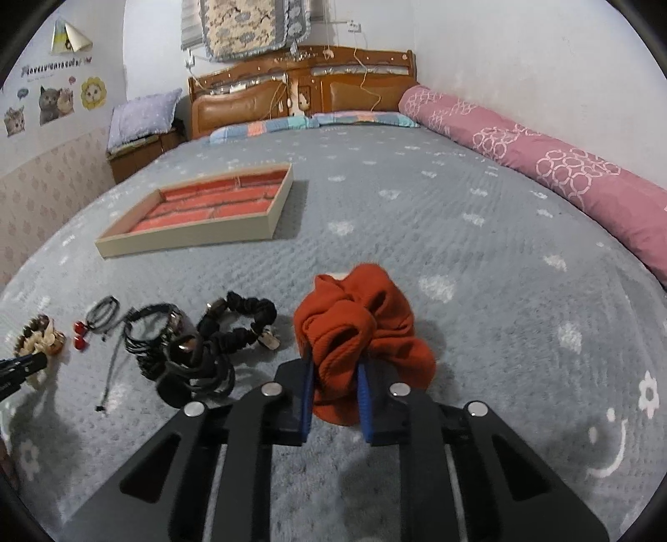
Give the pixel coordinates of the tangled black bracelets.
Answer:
(200, 338)

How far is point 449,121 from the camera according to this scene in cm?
96.3

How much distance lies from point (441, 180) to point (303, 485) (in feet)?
1.717

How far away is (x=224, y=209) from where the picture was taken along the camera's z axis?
1.290 ft

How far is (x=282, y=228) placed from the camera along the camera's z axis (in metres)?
0.330

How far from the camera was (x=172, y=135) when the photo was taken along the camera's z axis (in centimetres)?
146.0

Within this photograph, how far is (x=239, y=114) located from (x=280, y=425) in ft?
6.560

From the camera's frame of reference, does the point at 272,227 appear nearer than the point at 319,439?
No

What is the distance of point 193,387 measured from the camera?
0.428 feet

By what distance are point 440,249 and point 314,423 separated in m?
0.224

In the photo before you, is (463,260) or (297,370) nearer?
(297,370)

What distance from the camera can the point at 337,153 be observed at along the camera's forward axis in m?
0.688

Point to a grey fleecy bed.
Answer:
(479,259)

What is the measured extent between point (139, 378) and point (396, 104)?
198.8cm

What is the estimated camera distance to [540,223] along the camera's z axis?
31.5 centimetres

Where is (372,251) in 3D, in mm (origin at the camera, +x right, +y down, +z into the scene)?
(40, -24, 274)

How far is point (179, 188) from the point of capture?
18.73 inches

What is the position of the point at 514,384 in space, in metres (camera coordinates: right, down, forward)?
(0.123, 0.076, 0.132)

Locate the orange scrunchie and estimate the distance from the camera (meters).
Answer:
(362, 321), 0.102 meters

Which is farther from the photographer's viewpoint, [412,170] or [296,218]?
[412,170]
